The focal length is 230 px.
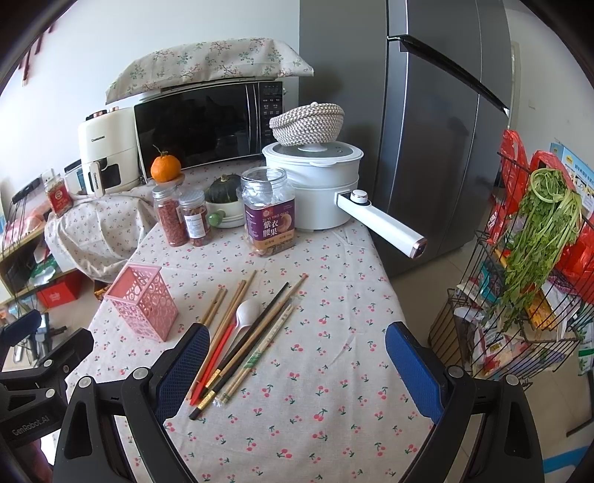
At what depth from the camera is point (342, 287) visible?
40.7 cm

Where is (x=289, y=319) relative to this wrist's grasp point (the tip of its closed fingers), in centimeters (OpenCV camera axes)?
(-1.6, 5.5, 22.3)

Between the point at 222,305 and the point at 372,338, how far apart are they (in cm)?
25.1

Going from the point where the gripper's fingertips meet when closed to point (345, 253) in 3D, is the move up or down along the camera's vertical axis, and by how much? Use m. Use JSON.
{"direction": "up", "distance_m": 0.054}

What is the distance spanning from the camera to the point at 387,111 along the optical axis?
456 millimetres

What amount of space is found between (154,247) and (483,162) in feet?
3.958

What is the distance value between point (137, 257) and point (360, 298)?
510mm

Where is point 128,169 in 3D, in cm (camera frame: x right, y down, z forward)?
(-55.9, -30.2, 55.3)

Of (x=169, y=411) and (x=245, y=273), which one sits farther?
(x=245, y=273)

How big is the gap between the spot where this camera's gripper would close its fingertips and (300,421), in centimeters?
18.4

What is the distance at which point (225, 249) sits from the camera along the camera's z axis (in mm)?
486

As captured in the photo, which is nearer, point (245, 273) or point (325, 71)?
point (245, 273)

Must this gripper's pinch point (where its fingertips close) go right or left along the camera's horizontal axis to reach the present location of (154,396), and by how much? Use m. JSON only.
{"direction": "left", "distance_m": 0.051}

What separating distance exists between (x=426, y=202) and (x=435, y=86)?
0.368m

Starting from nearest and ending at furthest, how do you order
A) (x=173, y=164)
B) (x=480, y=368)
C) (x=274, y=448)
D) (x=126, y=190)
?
(x=274, y=448), (x=480, y=368), (x=173, y=164), (x=126, y=190)

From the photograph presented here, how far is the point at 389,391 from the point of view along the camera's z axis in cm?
24.9

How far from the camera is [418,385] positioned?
0.072 m

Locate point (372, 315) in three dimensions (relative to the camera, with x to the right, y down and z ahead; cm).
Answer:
(12.1, 8.9, 35.3)

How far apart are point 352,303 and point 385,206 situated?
0.338 meters

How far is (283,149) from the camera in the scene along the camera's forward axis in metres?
0.488

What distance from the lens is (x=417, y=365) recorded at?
2.98 inches

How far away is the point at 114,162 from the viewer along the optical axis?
0.500 meters

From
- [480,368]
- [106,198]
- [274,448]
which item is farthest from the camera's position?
[106,198]

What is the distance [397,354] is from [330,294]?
299mm

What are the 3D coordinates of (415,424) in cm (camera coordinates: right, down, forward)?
(14.8, 20.6, 20.5)

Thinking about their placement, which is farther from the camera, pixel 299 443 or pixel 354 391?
pixel 354 391

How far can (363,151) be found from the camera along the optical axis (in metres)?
0.595
